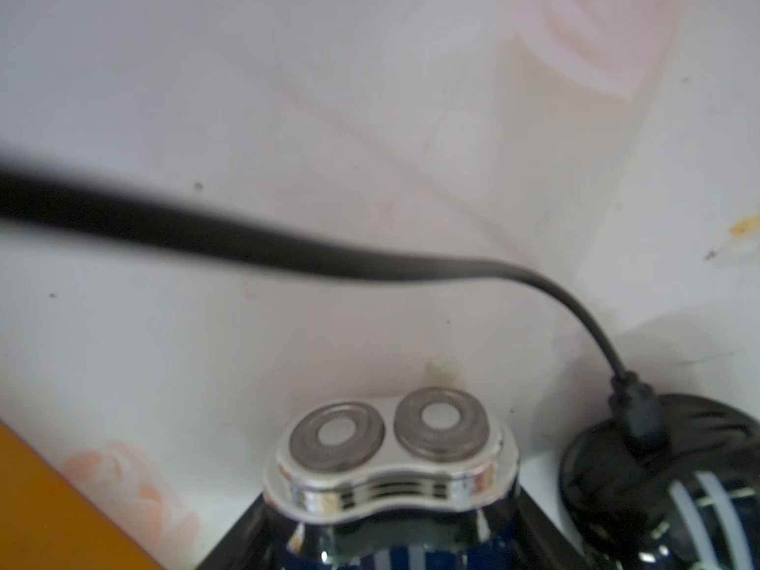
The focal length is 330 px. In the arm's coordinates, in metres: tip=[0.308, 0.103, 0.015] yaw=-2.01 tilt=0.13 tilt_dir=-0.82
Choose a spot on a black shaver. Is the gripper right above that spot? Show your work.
Black shaver: pixel (695, 483)
Going straight down, the gripper lands at: (393, 468)
Offset right in the image ≈ 0.066 m
Offset up in the image ≈ 0.021 m (measured in the arm's xy plane; from this camera angle, the point appears below the landing spot)
Image right, in the arm's axes = (cos(yaw), sin(yaw)) = (cos(-2.01), sin(-2.01)) = (-0.425, -0.905)
Image up, in the arm's axes = (-sin(yaw), cos(yaw)) = (0.905, -0.425)
Move = offset right × image right + offset up × image up = 0.066 × (-0.425, -0.905) + 0.021 × (0.905, -0.425) = (-0.009, -0.069) m
Goal = tip + move = (0.308, 0.103) + (-0.009, -0.069) = (0.299, 0.034) m
Distance to move = √((-0.009)² + (-0.069)²) = 0.070 m
Lined up (within 0.02 m)? 0.070 ≥ 0.02, so no
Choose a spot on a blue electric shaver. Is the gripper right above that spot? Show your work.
Blue electric shaver: pixel (391, 473)
Going straight down, the gripper lands at: (393, 468)
Offset right in the image ≈ -0.002 m
Offset up in the image ≈ 0.029 m
Image right, in the arm's axes = (cos(yaw), sin(yaw)) = (cos(-2.01), sin(-2.01)) = (-0.425, -0.905)
Image up, in the arm's axes = (-sin(yaw), cos(yaw)) = (0.905, -0.425)
Move = offset right × image right + offset up × image up = -0.002 × (-0.425, -0.905) + 0.029 × (0.905, -0.425) = (0.027, -0.011) m
Goal = tip + move = (0.308, 0.103) + (0.027, -0.011) = (0.335, 0.092) m
Distance to move = √(0.027² + (-0.011)²) = 0.029 m
Lined up (within 0.02 m)? 0.029 ≥ 0.02, so no
